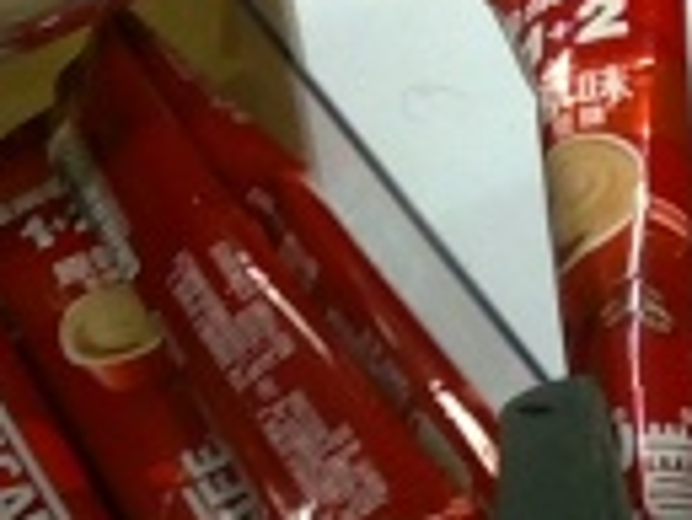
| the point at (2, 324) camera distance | 18.6 cm |
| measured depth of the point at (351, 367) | 15.8 cm |
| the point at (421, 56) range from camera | 30.6 cm |
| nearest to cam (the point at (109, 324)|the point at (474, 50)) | the point at (109, 324) |
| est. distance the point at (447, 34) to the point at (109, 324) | 16.2 cm |
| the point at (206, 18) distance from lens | 18.7 cm |
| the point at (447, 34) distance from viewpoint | 31.1 cm |
